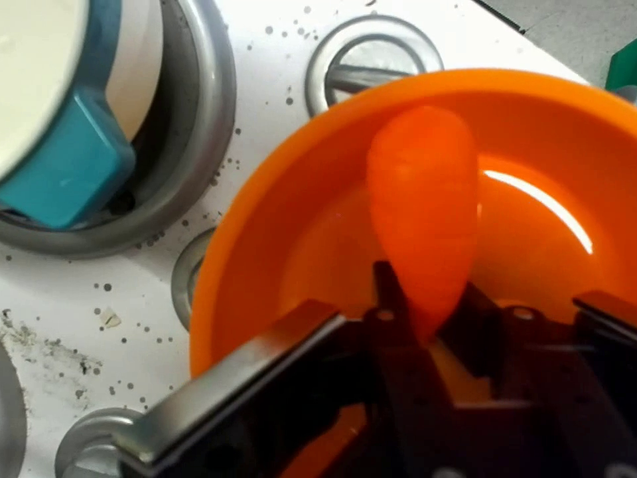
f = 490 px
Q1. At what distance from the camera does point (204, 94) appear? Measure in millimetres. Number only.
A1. 192

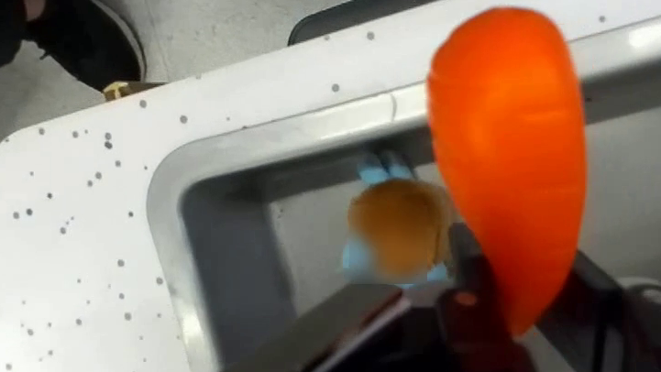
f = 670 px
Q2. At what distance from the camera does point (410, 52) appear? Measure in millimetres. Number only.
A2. 239

